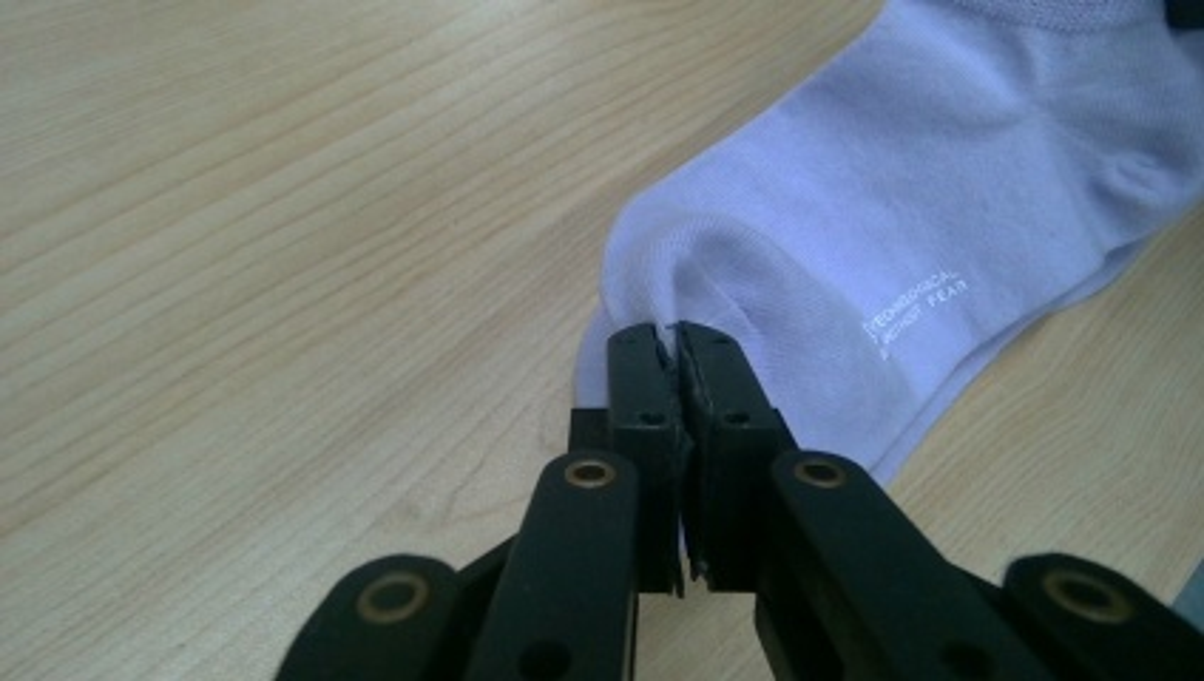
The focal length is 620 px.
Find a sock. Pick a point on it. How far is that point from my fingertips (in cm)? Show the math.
Where the fingertips would meet: pixel (655, 381), depth ≈ 11.4 cm
Sock: pixel (949, 185), depth ≈ 17.0 cm
Forward = object depth − fingertip depth = 17.0 − 11.4 = 5.6 cm
Right of the fingertips ≈ 8.7 cm
Down from the fingertips ≈ -5.0 cm
Distance = √(forward² + right² + down²) = √(5.6² + 8.7² + (-5.0)²) = 11.5 cm
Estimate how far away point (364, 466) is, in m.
0.146
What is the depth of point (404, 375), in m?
0.155
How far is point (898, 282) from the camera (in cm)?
16.3
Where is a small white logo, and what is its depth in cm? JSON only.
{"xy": [938, 290], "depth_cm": 16.5}
